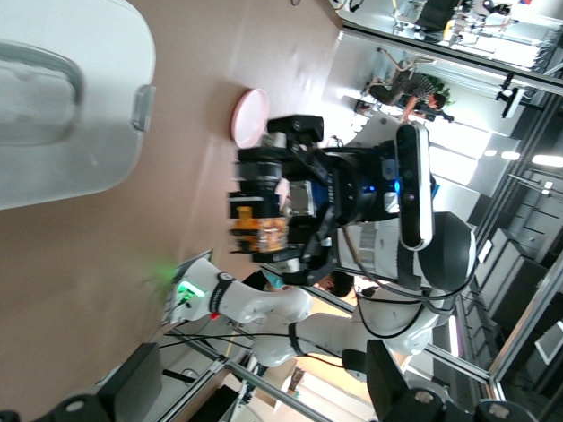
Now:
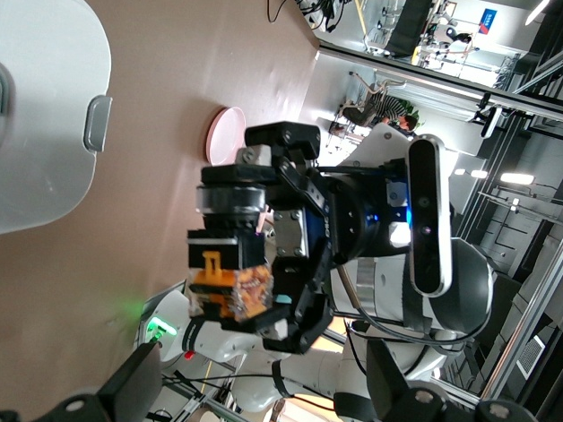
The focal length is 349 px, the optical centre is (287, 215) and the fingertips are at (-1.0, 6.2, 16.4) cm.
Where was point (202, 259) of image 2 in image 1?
[237, 212]
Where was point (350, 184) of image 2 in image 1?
[350, 161]
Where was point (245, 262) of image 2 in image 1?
[267, 214]
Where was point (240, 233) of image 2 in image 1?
[263, 194]
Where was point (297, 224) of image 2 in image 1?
[305, 191]
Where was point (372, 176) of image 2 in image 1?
[368, 155]
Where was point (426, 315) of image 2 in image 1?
[416, 274]
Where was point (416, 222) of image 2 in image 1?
[402, 191]
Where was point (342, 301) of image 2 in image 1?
[347, 261]
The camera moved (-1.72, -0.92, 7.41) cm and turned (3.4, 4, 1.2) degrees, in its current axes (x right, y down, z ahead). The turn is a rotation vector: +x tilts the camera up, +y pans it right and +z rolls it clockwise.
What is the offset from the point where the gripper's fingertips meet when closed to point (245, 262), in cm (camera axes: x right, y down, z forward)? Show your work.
Same point in image 1: (267, 214)
Lens distortion: small
Without the rotation = (267, 214) rotated by (-3.4, -4, -1.2) degrees = (243, 235)
Shift in y = 235 − 262 = -27 px
Pixels from centre = 235 − 215 = 20 px
Depth = (focal length × move down − pixels from centre × move ahead) / shift = (349 × (-0.92) − 20 × 7.41) / (-27) = (-321.08 − 148.2) / (-27) = -469.28 / (-27) = 17.4 cm
Right of the camera = (x − centre x) × depth / focal length = (245 − 287) × 17.4 / 349 = -2.1 cm
Down from the camera = (y − centre y) × depth / focal length = (262 − 215) × 17.4 / 349 = 2.3 cm
Offset = (right, down, depth) − fingertips = (-2.1, 2.3, 17.4) − (-1.0, 6.2, 16.4) = (-1.1, -3.9, 1.0) cm
Between the fingers? no
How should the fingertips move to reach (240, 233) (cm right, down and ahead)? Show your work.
Same point in image 1: (263, 194)
Lens distortion: small
Without the rotation = (263, 194) rotated by (-3.4, -4, -1.2) degrees = (238, 215)
Shift in y = 215 − 233 = -18 px
Pixels from centre = 215 − 215 = 0 px
Depth = (focal length × move down − pixels from centre × move ahead) / shift = (349 × (-0.92) − 0 × 7.41) / (-18) = (-321.08 − 0) / (-18) = -321.08 / (-18) = 17.8 cm
Right of the camera = (x − centre x) × depth / focal length = (240 − 287) × 17.8 / 349 = -2.4 cm
Down from the camera = (y − centre y) × depth / focal length = (233 − 215) × 17.8 / 349 = 0.9 cm
Offset = (right, down, depth) − fingertips = (-2.4, 0.9, 17.8) − (-1.0, 6.2, 16.4) = (-1.4, -5.3, 1.4) cm
Between the fingers? no
